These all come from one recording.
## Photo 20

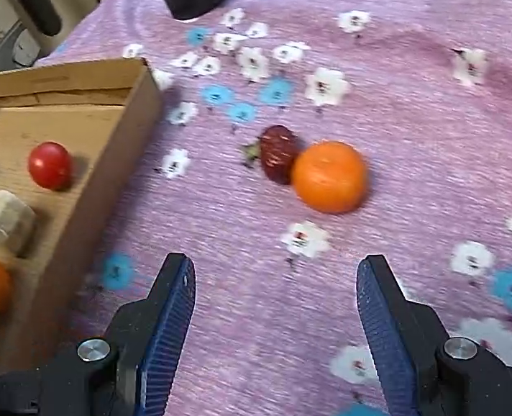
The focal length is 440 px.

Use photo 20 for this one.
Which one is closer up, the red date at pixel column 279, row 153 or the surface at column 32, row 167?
red date at pixel column 279, row 153
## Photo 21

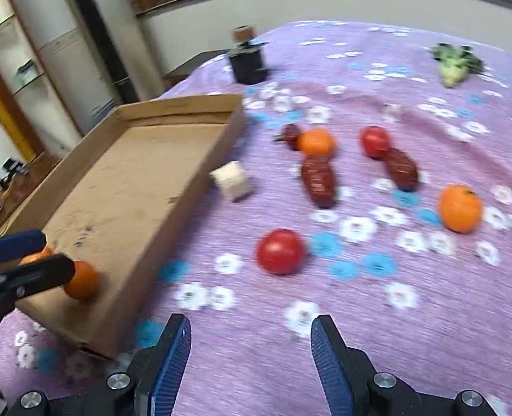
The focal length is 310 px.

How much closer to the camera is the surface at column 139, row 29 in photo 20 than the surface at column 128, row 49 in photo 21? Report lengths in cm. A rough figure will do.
132
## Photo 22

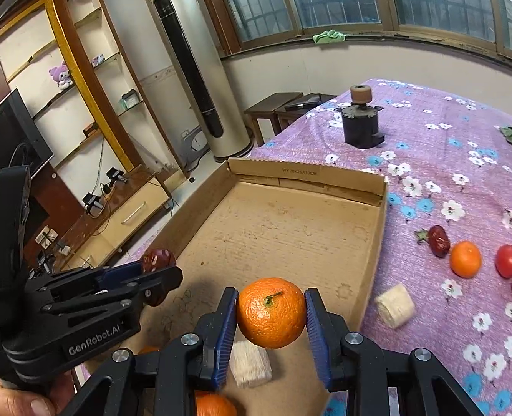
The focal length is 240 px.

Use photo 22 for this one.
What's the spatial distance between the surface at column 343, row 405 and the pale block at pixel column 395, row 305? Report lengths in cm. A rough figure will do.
8
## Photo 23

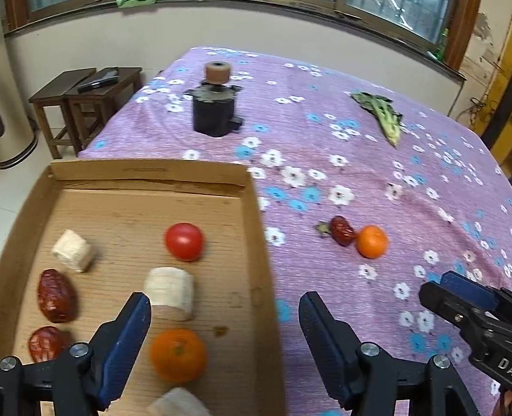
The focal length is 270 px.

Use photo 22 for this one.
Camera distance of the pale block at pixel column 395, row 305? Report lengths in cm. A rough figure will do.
13
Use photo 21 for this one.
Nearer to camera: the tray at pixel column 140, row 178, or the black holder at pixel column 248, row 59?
tray
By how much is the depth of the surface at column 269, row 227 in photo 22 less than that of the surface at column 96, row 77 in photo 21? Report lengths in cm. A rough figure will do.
162
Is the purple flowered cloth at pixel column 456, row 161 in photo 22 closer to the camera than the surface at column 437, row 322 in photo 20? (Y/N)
N.
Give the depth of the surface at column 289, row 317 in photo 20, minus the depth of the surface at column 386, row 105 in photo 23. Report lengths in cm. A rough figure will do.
-30
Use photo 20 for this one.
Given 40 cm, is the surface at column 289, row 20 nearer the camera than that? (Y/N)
Y.
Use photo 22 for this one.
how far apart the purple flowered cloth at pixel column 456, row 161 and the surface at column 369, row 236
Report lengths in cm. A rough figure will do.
21
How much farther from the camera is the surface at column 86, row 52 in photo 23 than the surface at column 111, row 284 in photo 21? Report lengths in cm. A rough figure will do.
87
